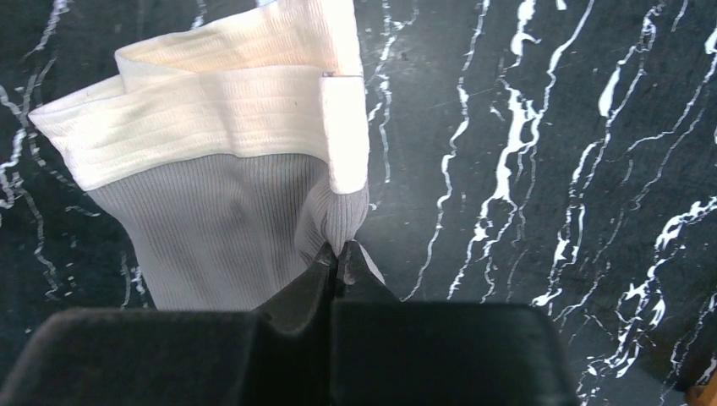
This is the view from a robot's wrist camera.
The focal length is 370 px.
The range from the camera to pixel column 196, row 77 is 14.7cm.
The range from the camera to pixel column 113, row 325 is 3.3cm.
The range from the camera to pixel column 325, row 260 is 11.9cm.
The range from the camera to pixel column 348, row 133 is 11.3cm.
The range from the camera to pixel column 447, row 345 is 3.2cm.
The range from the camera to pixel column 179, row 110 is 15.2cm.
